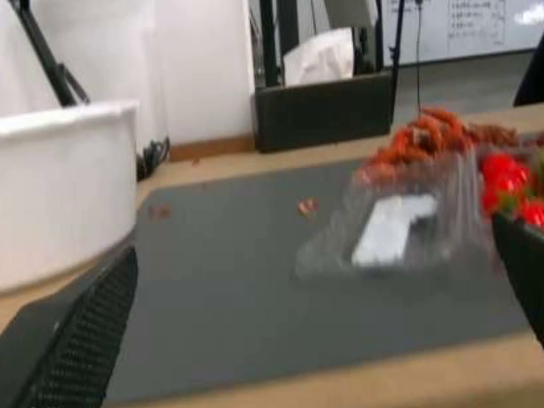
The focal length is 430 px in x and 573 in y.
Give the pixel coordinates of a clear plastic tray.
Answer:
(392, 224)

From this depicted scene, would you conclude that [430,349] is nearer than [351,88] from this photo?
Yes

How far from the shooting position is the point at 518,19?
2594mm

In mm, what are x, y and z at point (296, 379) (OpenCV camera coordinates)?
(11, 60, 194)

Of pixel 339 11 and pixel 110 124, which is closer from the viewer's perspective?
pixel 110 124

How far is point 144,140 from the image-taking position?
800 millimetres

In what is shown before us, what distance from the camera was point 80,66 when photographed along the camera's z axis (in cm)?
77.4

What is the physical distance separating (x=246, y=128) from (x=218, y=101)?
0.062 m

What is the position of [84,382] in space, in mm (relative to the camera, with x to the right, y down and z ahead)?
(-39, 28, 89)

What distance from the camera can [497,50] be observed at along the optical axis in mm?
2624

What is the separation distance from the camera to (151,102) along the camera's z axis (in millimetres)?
793

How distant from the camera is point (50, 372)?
7.8 centimetres

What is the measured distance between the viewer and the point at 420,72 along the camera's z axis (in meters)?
2.750

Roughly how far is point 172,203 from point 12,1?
432 mm

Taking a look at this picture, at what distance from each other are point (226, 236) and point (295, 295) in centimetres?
12.2

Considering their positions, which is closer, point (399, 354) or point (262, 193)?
point (399, 354)

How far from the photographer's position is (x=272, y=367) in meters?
0.204

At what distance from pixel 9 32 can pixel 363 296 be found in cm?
77.1
